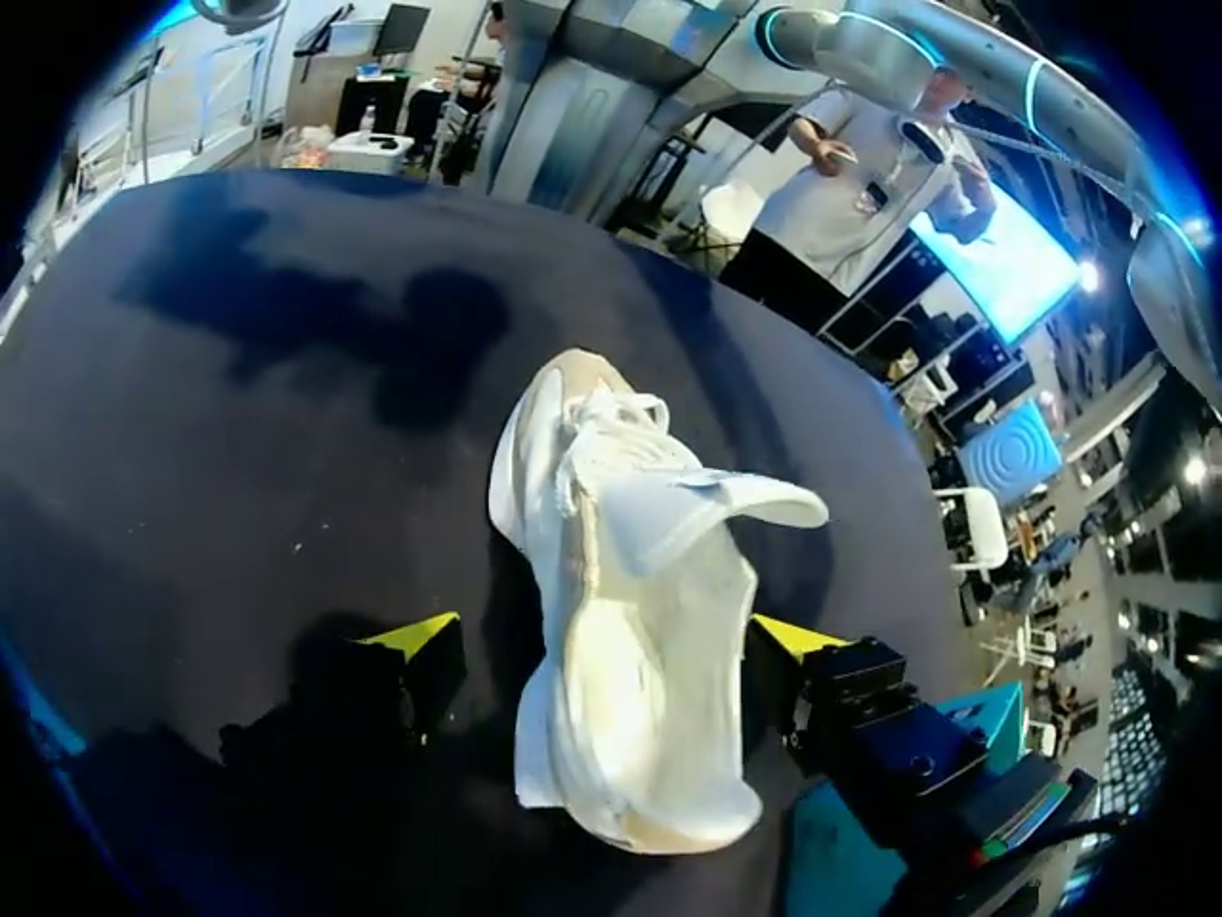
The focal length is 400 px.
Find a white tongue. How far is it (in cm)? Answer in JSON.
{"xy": [655, 514], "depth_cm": 10.8}
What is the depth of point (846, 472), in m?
0.462
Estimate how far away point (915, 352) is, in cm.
269.6
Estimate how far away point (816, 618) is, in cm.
31.7
